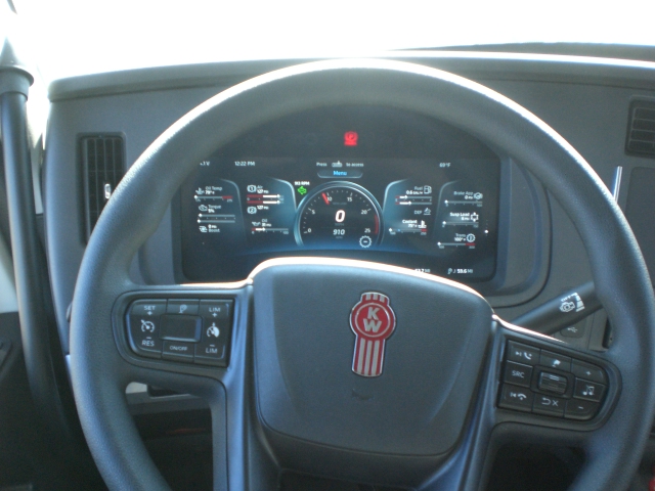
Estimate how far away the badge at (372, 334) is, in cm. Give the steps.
Opposite edges: (372, 291), (372, 377)
Real span ≈ 6.9 cm
Span in the image = 377 − 291 = 86 px
Focal length ≈ 720 px
Depth = focal length × real span ÷ span in the image = 720 × 6.9 ÷ 86 = 57.8 cm
